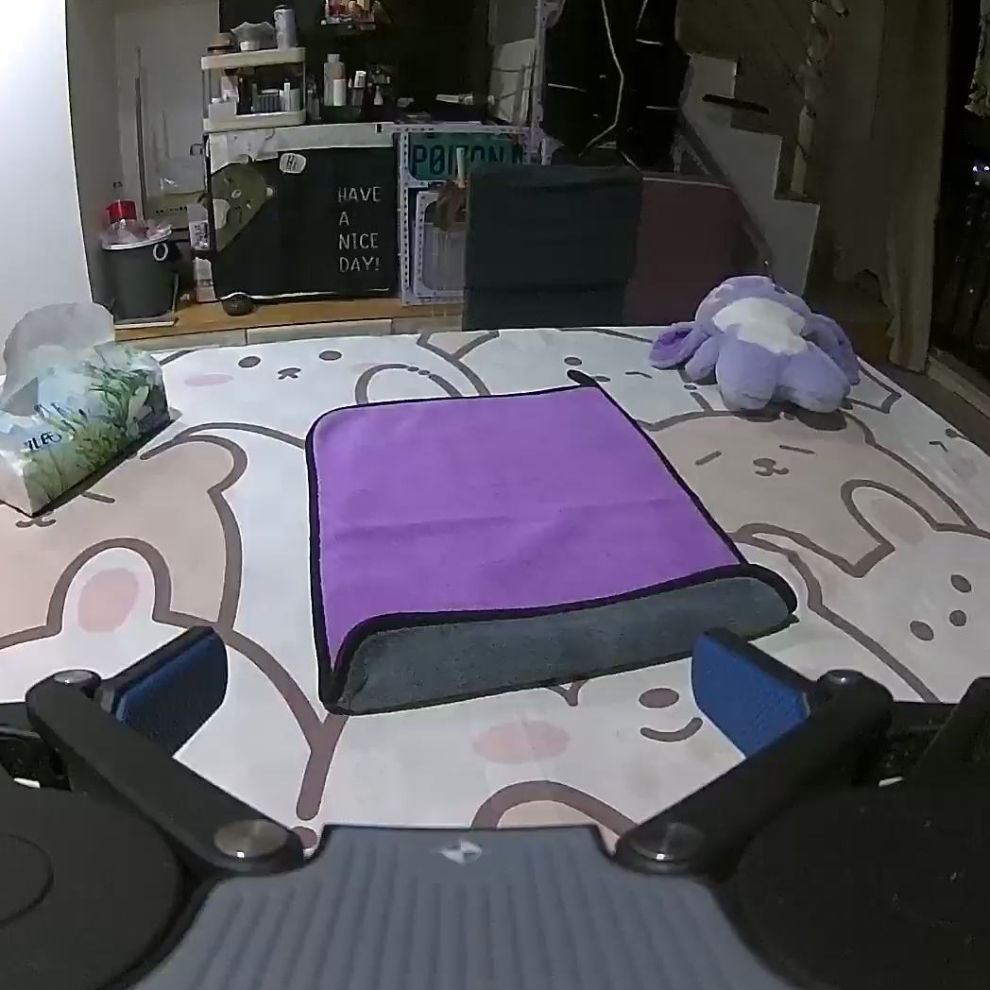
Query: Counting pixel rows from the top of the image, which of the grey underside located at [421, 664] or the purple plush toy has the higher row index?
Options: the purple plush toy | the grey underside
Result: the grey underside
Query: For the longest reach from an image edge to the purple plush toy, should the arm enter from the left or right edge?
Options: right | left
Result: left
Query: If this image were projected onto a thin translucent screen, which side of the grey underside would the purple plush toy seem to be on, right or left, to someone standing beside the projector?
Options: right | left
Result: right
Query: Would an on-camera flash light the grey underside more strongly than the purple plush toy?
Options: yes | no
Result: yes
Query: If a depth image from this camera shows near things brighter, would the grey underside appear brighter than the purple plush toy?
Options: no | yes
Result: yes
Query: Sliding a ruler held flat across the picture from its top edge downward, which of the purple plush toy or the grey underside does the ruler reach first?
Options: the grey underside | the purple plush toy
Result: the purple plush toy
